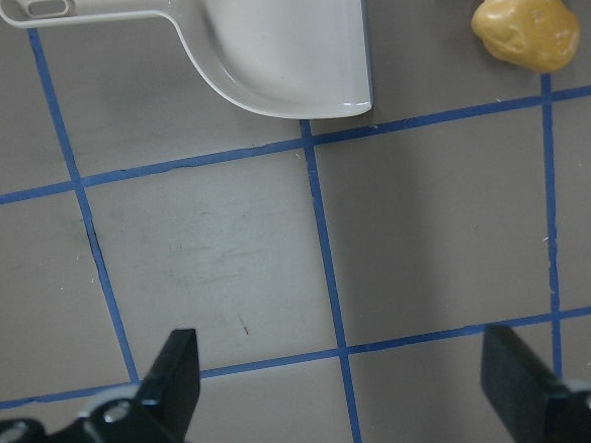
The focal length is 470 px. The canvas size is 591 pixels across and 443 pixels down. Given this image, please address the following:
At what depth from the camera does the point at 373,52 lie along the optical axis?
446mm

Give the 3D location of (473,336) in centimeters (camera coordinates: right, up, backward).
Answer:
(19.7, -12.7, -52.1)

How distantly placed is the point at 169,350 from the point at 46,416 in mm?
532

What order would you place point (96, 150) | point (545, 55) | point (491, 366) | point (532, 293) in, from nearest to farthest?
point (491, 366), point (545, 55), point (96, 150), point (532, 293)

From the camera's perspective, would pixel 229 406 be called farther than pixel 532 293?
Yes

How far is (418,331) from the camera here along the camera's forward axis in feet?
1.71

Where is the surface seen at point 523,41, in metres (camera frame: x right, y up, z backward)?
(0.195, 0.154, -0.397)

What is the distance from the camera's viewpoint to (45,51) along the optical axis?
449mm

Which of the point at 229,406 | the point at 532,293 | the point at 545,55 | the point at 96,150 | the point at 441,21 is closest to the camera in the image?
the point at 545,55

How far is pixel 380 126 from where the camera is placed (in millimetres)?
464

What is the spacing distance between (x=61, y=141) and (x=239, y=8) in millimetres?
217

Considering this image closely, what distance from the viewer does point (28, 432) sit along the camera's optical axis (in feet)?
0.30

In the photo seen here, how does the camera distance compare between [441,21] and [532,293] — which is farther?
[532,293]

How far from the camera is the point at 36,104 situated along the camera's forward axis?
46.2 centimetres

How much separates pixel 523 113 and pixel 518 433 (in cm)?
41.4

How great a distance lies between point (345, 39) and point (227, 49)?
0.11 m

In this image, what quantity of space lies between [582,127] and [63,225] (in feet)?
1.75

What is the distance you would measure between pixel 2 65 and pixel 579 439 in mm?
530

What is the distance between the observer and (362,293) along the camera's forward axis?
509mm

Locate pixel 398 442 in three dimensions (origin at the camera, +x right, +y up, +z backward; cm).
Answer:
(12.1, -26.0, -55.6)

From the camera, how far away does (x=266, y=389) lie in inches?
21.23

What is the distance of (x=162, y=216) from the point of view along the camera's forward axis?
489 millimetres

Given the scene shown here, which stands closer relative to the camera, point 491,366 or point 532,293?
point 491,366
